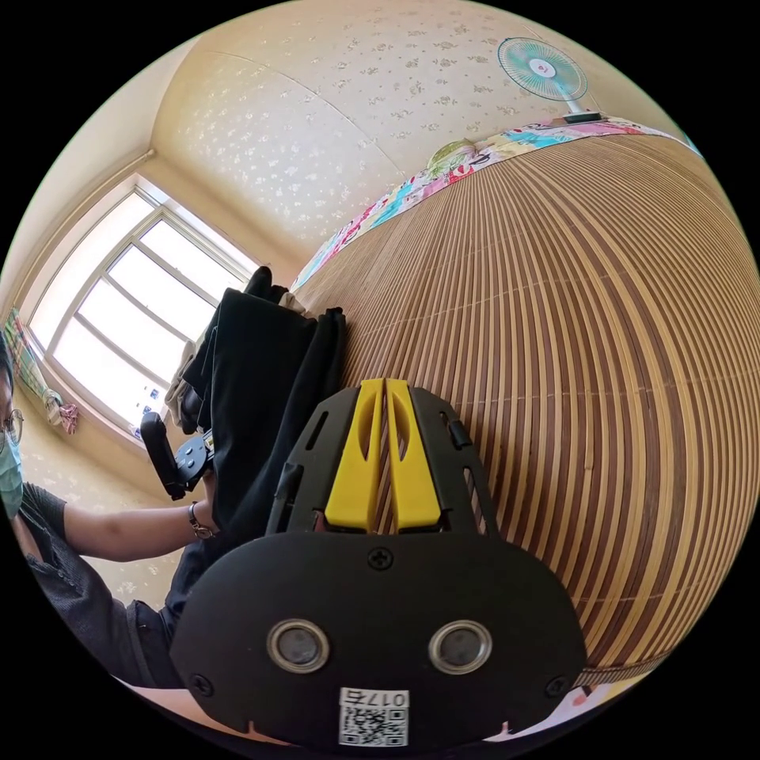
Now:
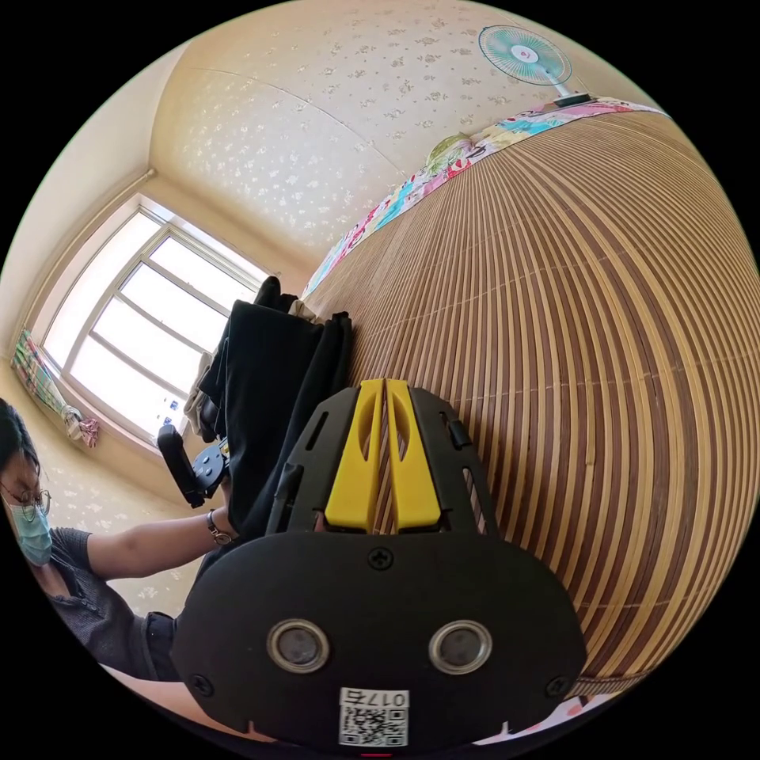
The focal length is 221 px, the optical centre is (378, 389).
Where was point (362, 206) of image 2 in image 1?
[359, 203]
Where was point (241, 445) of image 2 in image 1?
[228, 439]
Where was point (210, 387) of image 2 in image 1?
[195, 377]
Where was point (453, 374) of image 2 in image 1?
[454, 377]
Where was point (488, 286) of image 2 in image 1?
[491, 293]
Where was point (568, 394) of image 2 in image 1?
[569, 402]
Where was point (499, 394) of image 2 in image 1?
[501, 399]
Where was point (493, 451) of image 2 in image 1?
[495, 455]
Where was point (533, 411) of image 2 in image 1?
[534, 417]
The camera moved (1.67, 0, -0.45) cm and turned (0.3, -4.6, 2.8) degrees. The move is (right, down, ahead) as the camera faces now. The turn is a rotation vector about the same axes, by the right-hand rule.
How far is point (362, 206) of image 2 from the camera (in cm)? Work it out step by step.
Match in image 1: (359, 203)
Lens distortion: too large to triangulate
Estimated depth: about 130.1 cm
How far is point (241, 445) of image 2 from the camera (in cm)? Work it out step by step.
Match in image 1: (228, 439)
Lens distortion: too large to triangulate
Estimated depth: about 29.7 cm
